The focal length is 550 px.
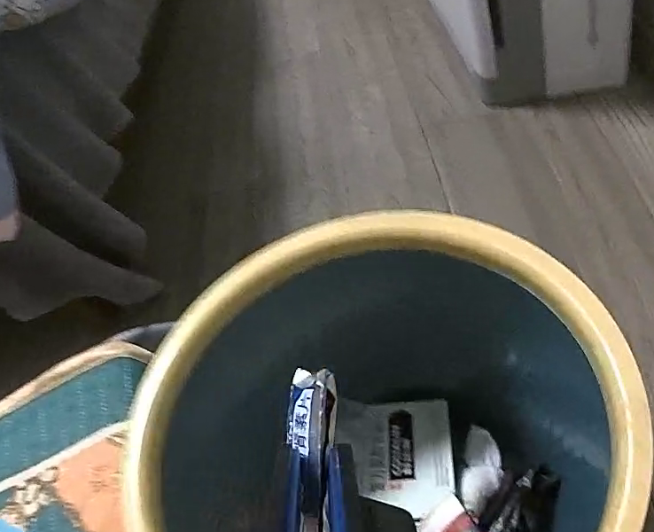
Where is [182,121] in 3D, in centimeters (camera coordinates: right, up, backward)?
(-25.6, 26.6, -93.9)

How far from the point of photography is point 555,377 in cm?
28.5

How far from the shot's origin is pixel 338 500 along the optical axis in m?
0.096

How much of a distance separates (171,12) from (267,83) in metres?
0.603

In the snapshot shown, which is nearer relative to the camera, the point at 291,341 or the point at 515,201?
the point at 291,341

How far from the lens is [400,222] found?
0.302 metres

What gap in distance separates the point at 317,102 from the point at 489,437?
0.612 m

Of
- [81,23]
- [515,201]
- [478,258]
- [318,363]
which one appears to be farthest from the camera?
[81,23]

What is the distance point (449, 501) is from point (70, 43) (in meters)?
0.704

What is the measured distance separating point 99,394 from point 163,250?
17.34 inches

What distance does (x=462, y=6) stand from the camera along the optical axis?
65.9 centimetres

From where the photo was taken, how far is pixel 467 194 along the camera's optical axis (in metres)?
0.651

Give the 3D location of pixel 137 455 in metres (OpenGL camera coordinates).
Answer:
(-0.100, -0.097, -0.262)

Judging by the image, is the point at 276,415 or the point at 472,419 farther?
the point at 472,419

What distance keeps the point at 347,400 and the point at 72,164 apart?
1.433ft

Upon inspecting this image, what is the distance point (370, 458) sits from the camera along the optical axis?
402 mm

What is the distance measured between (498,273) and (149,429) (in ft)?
0.670

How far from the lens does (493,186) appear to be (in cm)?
64.9

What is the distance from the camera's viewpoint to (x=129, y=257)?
62.3 centimetres

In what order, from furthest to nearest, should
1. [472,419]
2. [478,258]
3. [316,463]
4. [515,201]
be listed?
1. [515,201]
2. [472,419]
3. [478,258]
4. [316,463]

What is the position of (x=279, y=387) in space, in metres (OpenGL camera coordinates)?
(-0.032, -0.082, -0.360)

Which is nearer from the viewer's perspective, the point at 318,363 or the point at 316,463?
the point at 316,463

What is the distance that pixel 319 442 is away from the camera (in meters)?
0.116
